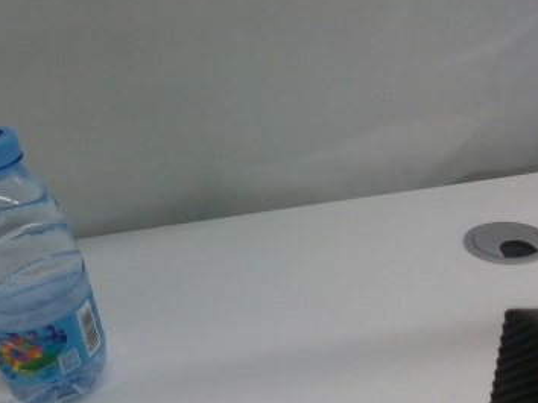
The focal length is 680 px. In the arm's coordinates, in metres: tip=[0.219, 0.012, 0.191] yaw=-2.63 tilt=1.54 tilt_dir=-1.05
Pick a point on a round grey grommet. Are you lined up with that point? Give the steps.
Round grey grommet: pixel (506, 242)
Going straight down, the gripper lands: below the image
Offset right in the image ≈ 0.195 m
Offset up in the image ≈ 0.345 m
Image right, in the arm's axes = (cos(yaw), sin(yaw)) = (cos(-2.63), sin(-2.63)) = (-0.872, -0.490)
Image up, in the arm's axes = (-sin(yaw), cos(yaw)) = (0.490, -0.872)
Move = offset right · image right + offset up · image up = 0.195 · (-0.872, -0.490) + 0.345 · (0.490, -0.872) = (-0.001, -0.396) m
Target = tip + move = (0.219, 0.012) + (-0.001, -0.396) = (0.218, -0.384) m
Distance to move = √((-0.001)² + (-0.396)²) = 0.396 m
Lined up (within 0.02 m)? 0.396 ≥ 0.02, so no
